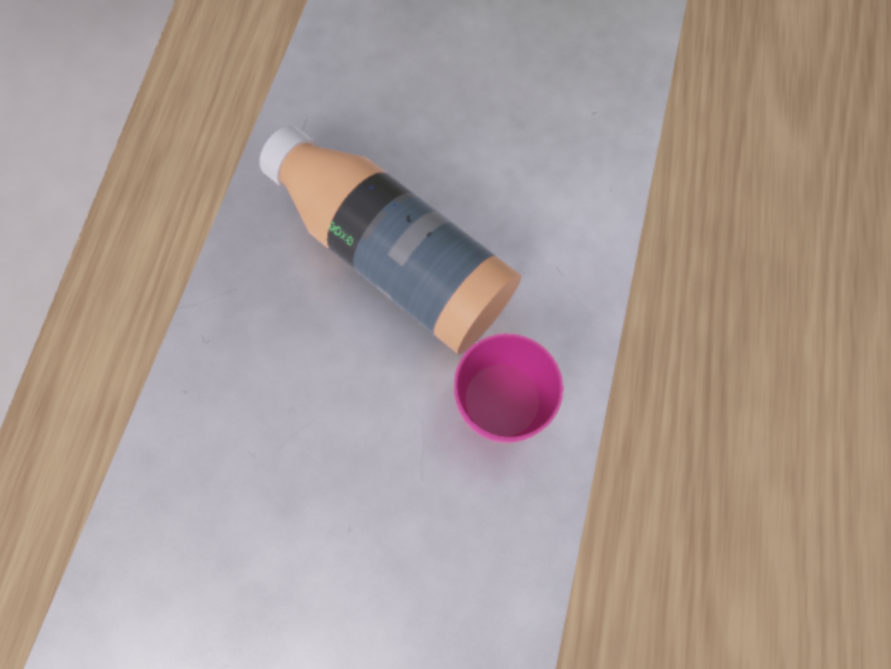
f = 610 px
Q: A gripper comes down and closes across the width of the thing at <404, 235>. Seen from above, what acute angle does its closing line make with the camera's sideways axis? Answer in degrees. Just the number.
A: 49
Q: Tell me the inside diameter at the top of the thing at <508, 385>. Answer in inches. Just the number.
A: 1.8
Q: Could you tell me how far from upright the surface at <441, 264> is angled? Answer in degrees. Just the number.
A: 83
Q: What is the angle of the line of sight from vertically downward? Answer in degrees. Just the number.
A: 18
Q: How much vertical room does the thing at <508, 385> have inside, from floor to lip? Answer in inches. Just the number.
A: 1.3
